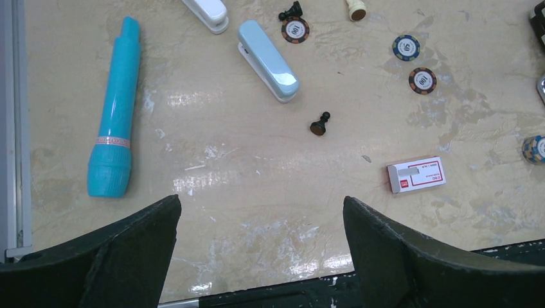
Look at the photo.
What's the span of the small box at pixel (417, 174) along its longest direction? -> Roughly 7.2 centimeters
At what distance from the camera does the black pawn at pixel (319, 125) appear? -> Roughly 35.4 centimeters
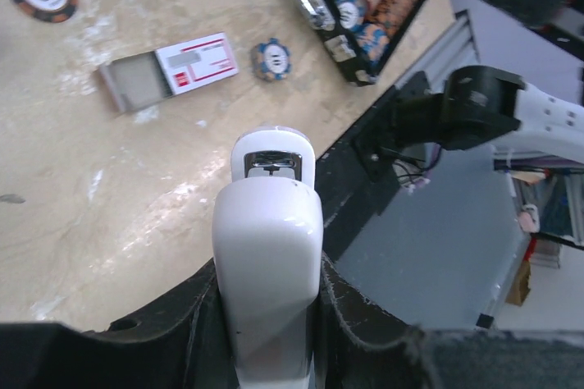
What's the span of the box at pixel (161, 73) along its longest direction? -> Roughly 11.0 centimeters
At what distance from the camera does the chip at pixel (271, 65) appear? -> Roughly 34.2 centimeters
